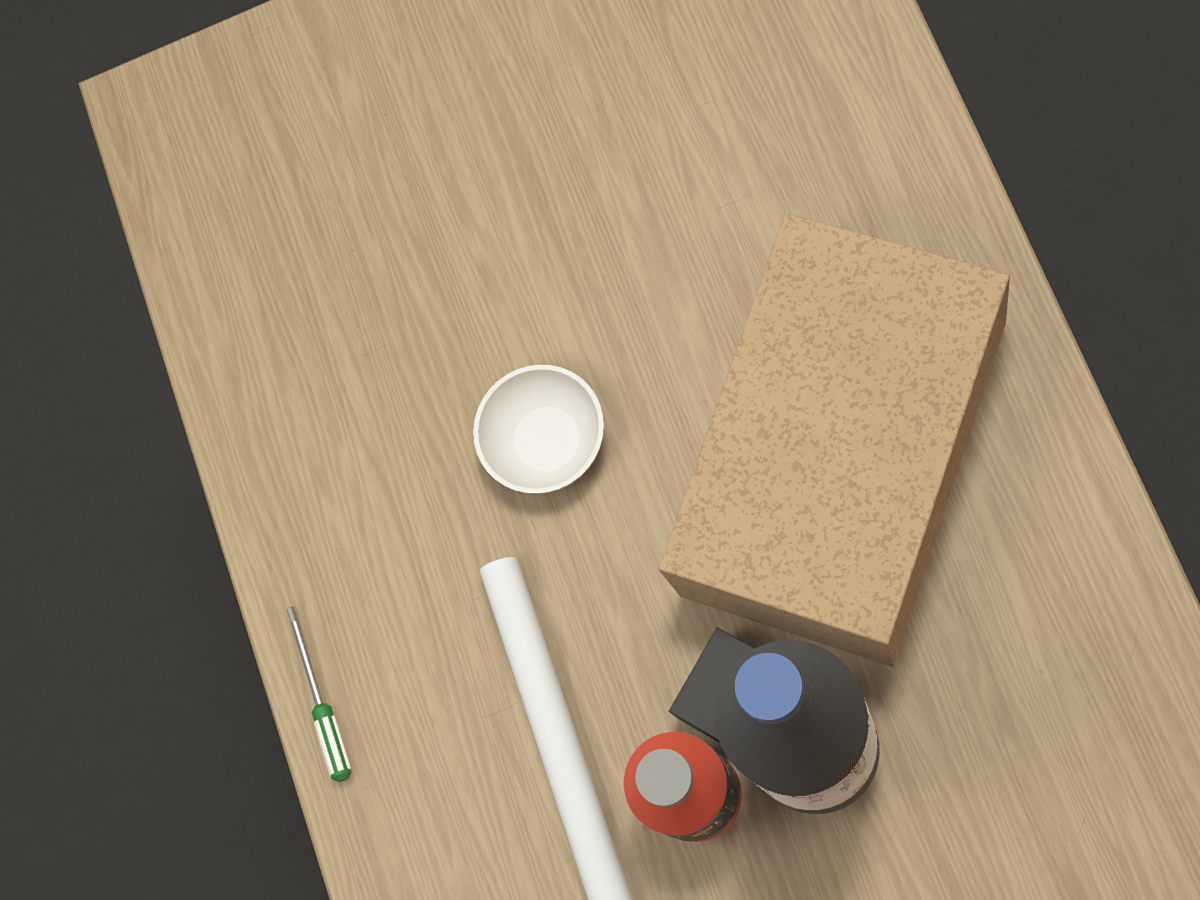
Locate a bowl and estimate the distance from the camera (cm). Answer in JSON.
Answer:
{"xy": [538, 429], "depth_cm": 120.9}

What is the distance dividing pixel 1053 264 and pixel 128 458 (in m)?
1.08

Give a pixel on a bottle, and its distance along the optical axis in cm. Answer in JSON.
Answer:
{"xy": [682, 787], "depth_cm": 101.3}

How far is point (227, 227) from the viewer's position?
1289 mm

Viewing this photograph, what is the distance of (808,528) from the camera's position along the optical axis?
107.2cm

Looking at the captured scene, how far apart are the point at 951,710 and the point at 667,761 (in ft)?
0.67

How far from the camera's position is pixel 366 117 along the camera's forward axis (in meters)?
1.29

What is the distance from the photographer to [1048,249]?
6.850 ft

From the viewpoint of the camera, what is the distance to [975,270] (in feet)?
3.58

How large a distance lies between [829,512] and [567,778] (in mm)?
226

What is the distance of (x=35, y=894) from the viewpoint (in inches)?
83.24

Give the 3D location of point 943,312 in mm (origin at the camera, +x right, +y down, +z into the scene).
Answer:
(197, -79, 1088)

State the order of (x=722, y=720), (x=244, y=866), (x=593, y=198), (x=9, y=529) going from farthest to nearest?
1. (x=9, y=529)
2. (x=244, y=866)
3. (x=593, y=198)
4. (x=722, y=720)

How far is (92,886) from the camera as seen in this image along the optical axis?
210.5 centimetres

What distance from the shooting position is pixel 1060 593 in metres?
1.13

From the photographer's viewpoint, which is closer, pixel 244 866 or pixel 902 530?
pixel 902 530

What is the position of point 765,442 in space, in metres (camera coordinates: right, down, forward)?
(0.095, -0.004, 1.088)

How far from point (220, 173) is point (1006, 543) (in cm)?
58.3

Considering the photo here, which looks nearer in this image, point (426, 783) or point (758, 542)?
point (758, 542)
